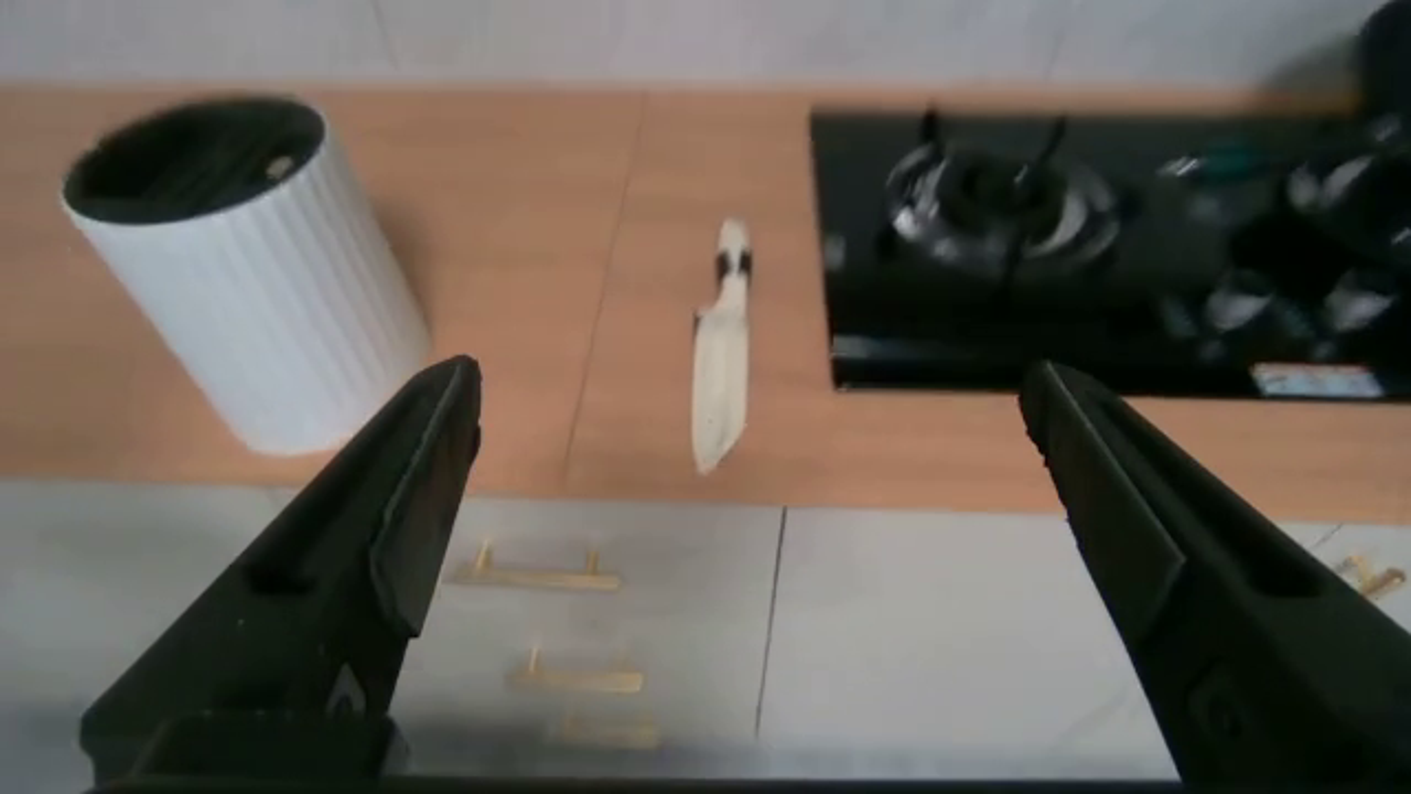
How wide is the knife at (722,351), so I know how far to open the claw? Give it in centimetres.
About 4.3 cm.
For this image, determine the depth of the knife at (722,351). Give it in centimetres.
I'd say 56.0 cm.
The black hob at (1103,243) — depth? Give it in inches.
About 25.5 in from the camera.
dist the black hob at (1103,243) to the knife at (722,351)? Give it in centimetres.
Best guess: 37.6 cm.
